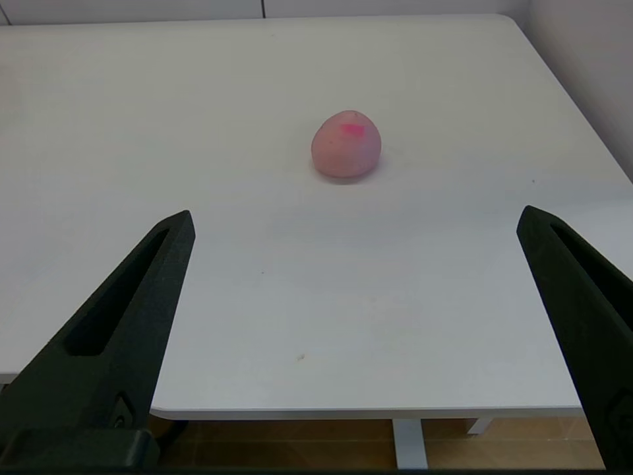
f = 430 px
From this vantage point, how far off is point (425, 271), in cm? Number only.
31.5
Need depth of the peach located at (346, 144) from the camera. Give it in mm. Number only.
361
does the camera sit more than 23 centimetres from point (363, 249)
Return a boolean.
True
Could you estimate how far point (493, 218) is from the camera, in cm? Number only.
35.1
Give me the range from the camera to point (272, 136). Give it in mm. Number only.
437
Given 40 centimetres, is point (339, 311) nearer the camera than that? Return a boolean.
True
